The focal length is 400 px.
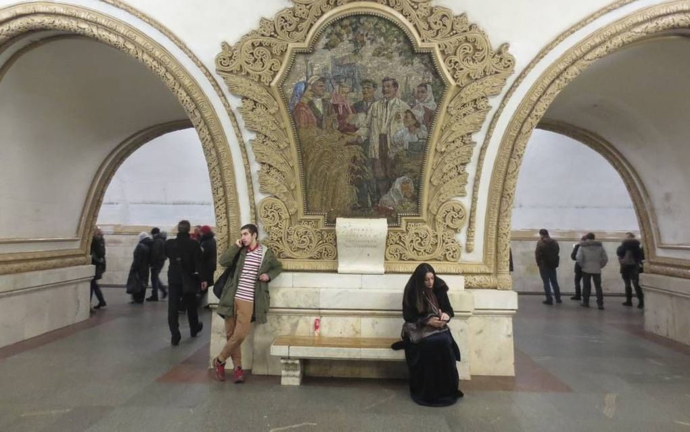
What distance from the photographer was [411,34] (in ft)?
11.7

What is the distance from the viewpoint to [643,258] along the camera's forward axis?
7180 mm

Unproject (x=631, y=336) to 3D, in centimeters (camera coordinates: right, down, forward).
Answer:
(370, 155, 519)

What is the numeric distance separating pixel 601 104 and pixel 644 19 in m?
1.66

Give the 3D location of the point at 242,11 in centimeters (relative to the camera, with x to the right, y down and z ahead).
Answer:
(-93, -186, 365)

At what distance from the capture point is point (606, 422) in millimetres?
2752

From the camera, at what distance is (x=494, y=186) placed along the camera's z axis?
378 cm

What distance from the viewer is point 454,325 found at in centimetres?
356

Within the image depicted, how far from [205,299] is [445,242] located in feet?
16.2

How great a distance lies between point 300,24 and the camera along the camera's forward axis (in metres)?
3.60

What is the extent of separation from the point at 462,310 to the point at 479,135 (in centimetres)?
162

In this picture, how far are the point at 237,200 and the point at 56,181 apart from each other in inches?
117

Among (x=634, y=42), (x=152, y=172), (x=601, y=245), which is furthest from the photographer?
(x=152, y=172)

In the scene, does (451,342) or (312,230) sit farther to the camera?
(312,230)

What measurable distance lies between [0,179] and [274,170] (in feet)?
10.5

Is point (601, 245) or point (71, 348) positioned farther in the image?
point (601, 245)

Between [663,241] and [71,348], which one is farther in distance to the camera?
[663,241]

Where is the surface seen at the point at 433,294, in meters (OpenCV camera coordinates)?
(0.73, 0.64, 3.28)

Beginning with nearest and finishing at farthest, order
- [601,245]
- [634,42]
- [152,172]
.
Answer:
[634,42], [601,245], [152,172]

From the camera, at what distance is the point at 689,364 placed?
13.3ft

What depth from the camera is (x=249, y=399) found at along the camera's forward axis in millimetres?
3027

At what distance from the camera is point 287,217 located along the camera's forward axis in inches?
150

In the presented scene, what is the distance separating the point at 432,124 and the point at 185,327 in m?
4.11
